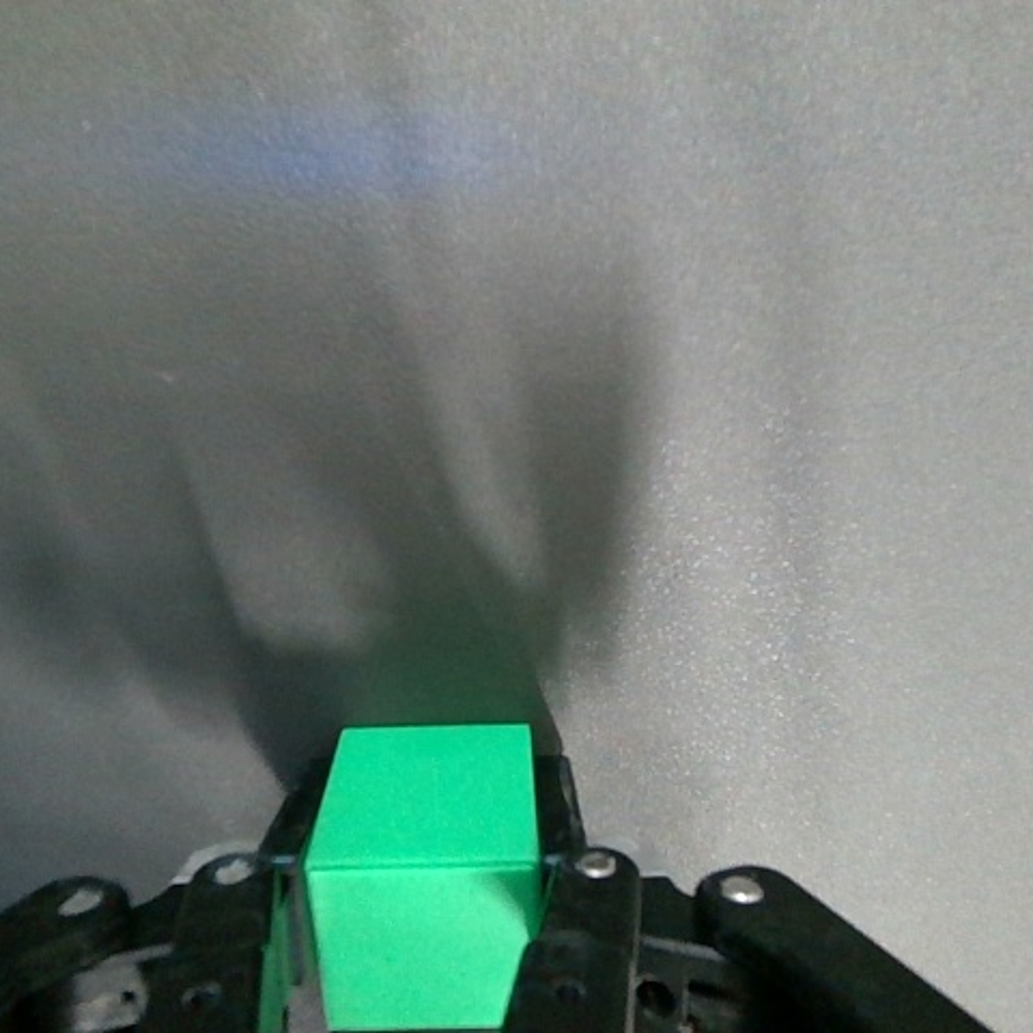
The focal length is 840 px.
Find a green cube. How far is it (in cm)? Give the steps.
Pixel: (425, 855)
Opposite edges: (308, 880), (539, 875)
Span in the image = √((539 − 308)² + (880 − 875)²) = 231 px
True span ≈ 3.3 cm
Distance = focal length × true span ÷ span in the image = 840 × 3.3 ÷ 231 = 12.0 cm
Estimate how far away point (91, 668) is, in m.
0.15
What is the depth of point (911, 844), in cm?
16.7
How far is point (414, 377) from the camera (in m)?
0.13
